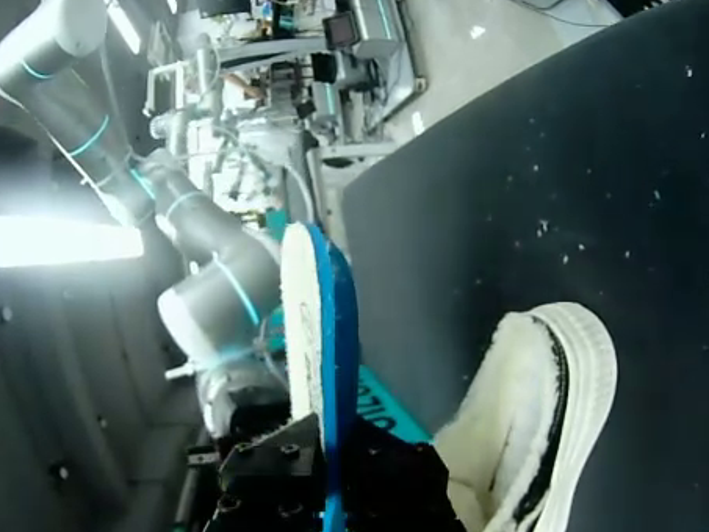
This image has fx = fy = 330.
- farthest of the spot at (484,191) and the spot at (96,312): spot at (96,312)
- more distant: the spot at (442,27) or the spot at (509,115): spot at (442,27)
- additional distance the spot at (141,432) beyond the spot at (473,199) (inches): 120.4
- the spot at (194,235) z distance from camera (inches): 16.9
- Distance (the spot at (194,235), the spot at (96,312)) (inches): 144.4
